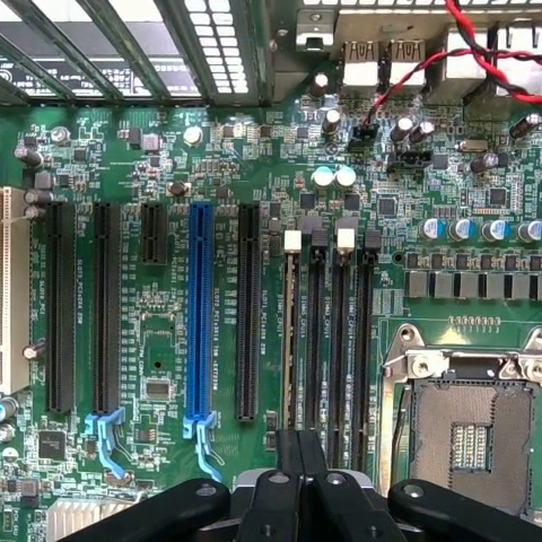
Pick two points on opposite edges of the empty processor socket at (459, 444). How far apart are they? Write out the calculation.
Actual size ≈ 4.7 cm
Edges: (414, 443), (527, 448)
Apparent size = √((527 - 414)² + (448 - 443)²) = 113 px
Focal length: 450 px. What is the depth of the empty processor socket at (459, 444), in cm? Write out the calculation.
Distance = focal length × actual size / apparent size = 450 × 4.7 / 113 = 18.7 cm
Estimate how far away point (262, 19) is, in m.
0.129
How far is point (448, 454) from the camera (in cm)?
18.8
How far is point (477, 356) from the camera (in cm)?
18.4
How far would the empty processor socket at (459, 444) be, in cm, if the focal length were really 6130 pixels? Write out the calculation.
Distance = focal length × actual size / apparent size = 6130 × 4.7 / 113 = 255.0 cm
